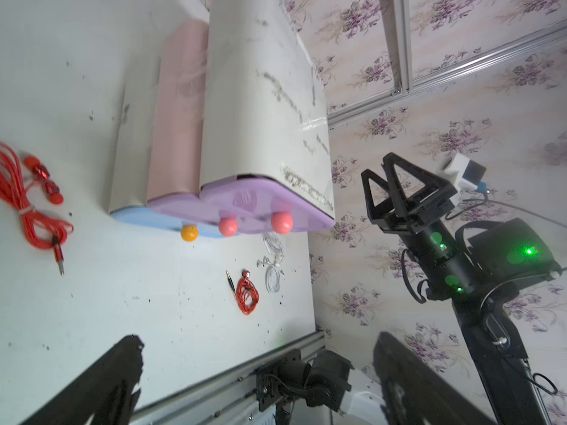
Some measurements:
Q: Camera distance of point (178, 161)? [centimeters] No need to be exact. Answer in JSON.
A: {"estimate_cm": 21}
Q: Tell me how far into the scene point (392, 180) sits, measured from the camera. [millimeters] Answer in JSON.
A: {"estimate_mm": 335}
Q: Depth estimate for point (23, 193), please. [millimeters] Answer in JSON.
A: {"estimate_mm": 196}
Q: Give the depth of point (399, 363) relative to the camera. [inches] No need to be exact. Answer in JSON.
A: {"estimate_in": 3}
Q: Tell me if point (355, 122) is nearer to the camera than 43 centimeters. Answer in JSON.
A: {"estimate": false}
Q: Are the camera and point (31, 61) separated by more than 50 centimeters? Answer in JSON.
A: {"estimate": false}
